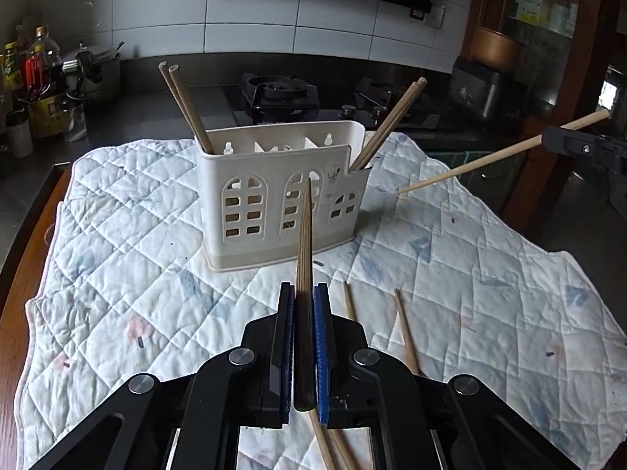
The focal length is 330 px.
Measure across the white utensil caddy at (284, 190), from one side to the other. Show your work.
Physical size ≈ 15.8 cm
Edge pixels: (280, 124), (290, 259)
Apparent size = √((290 - 280)² + (259 - 124)²) = 135 px
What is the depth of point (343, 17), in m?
1.103
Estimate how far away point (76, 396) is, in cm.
20.2
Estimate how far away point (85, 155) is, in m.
0.548
